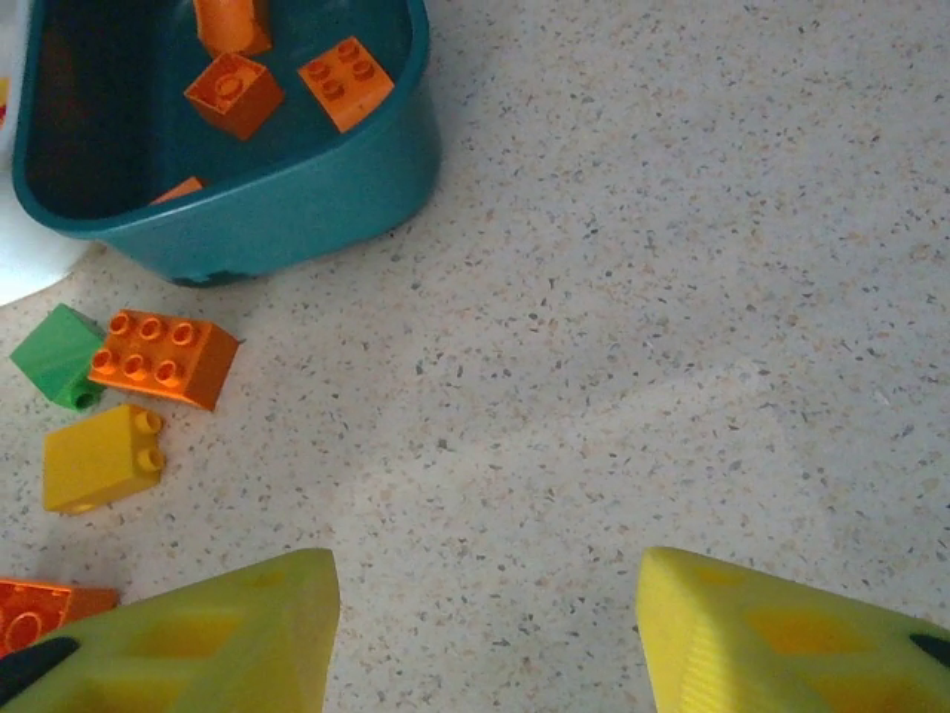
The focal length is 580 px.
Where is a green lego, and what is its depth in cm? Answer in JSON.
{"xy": [54, 357], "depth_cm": 24.3}
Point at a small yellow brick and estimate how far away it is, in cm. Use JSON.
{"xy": [104, 459], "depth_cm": 21.9}
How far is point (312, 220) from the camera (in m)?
0.22
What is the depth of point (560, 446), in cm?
20.1
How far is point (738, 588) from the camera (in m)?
0.07
